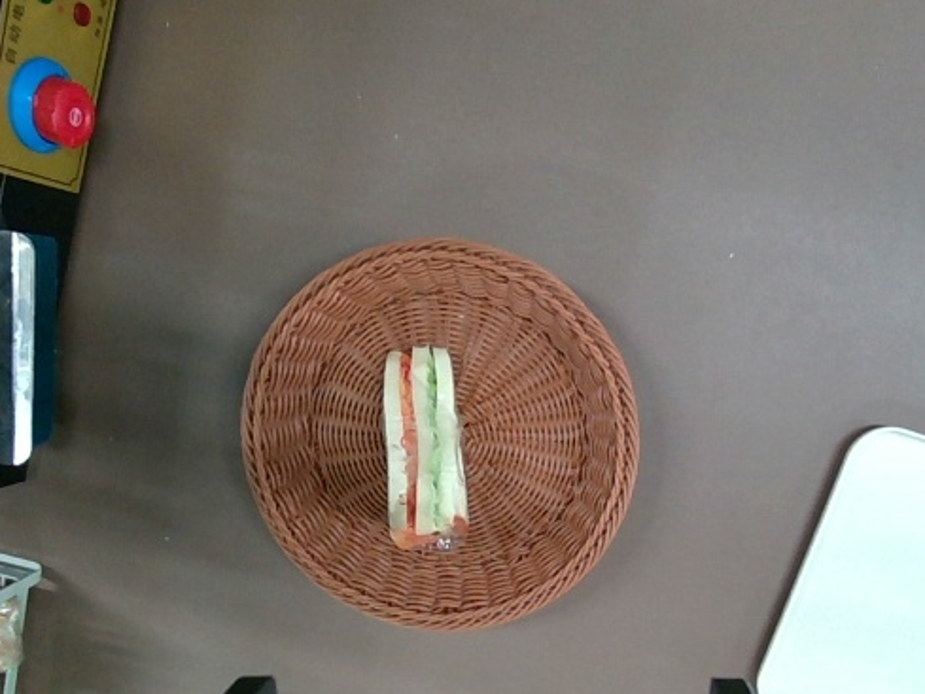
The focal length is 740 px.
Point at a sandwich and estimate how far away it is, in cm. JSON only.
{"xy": [426, 451], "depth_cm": 50.7}
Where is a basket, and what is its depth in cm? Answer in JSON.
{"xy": [549, 369], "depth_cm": 56.6}
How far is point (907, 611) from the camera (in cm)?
61.4
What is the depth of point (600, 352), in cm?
52.4
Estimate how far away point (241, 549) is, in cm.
62.0
